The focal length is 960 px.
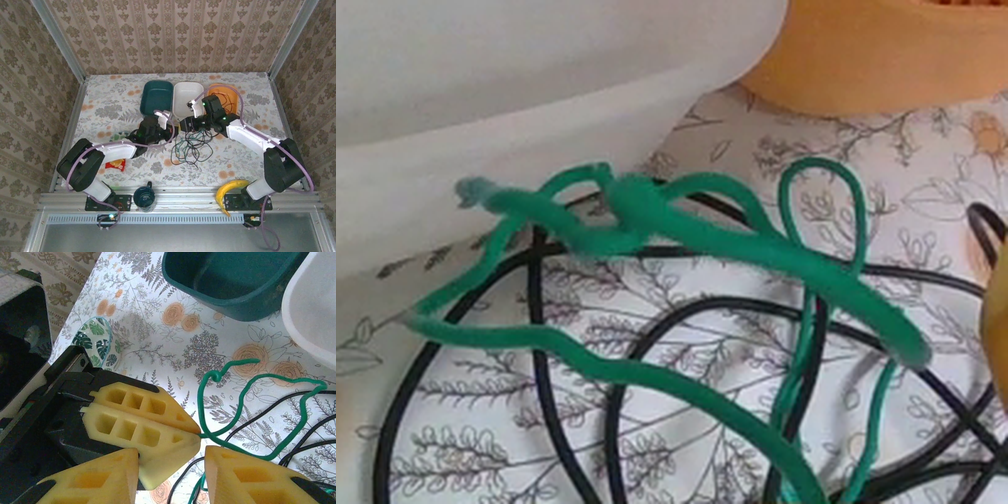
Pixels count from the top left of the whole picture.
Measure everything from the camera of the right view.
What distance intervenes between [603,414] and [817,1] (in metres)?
0.118

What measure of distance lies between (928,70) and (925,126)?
0.049 metres

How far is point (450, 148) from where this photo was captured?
0.168 m

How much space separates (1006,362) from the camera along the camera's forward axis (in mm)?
87

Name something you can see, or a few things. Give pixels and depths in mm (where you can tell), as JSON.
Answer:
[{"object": "green cable", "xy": [684, 232]}, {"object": "orange bin", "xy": [999, 18], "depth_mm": 255}]

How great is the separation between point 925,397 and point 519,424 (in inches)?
4.44

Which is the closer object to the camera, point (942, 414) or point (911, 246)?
point (942, 414)

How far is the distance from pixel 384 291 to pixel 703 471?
83 millimetres

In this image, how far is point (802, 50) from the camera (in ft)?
0.868

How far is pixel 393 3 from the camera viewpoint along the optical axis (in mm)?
261

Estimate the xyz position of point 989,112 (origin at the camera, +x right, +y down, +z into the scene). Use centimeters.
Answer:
(11.7, -5.2, 34.2)

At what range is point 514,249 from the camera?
23.9 cm

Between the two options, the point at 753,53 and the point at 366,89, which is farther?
the point at 366,89

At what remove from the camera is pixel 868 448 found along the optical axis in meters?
0.240

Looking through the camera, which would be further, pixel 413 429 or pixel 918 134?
pixel 918 134

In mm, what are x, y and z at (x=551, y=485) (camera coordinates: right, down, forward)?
(-25, 50, 213)

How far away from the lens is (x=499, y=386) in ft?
0.724

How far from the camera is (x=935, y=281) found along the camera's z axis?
28.2 centimetres
